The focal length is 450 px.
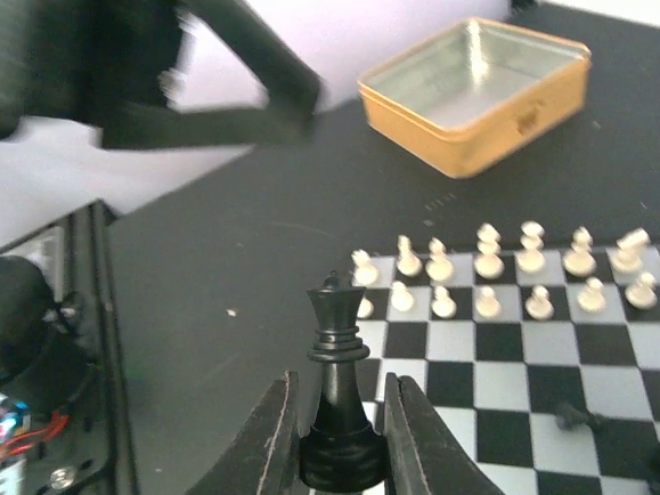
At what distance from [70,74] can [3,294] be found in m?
0.254

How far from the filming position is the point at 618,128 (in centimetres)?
43.4

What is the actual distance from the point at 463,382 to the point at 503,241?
0.142 metres

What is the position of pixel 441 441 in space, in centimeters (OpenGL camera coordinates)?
(1.6, -2.8, -6.4)

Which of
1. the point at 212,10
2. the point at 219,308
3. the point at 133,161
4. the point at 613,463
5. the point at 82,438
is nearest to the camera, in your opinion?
the point at 212,10

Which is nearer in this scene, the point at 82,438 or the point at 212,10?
the point at 212,10

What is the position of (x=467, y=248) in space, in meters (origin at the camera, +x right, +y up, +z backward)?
(0.112, 0.000, -0.364)

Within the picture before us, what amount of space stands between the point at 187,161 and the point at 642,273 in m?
0.566

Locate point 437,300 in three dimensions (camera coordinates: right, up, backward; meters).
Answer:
(0.079, -0.039, -0.330)

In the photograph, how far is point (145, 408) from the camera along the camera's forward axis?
36.3 cm

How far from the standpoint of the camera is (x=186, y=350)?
392mm

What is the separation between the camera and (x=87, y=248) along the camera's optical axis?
1.794ft

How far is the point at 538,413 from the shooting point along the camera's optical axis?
0.263m

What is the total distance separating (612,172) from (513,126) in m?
0.098

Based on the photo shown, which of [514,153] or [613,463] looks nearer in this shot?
[613,463]

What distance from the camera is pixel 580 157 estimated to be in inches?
16.56

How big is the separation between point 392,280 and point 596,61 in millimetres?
397

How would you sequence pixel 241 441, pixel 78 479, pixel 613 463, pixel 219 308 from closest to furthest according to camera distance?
pixel 241 441 → pixel 613 463 → pixel 78 479 → pixel 219 308

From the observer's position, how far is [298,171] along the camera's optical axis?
537mm

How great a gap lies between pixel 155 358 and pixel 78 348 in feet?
0.210

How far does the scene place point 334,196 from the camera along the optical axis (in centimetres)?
48.5

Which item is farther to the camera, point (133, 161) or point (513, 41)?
point (133, 161)

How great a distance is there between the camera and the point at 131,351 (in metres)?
0.410
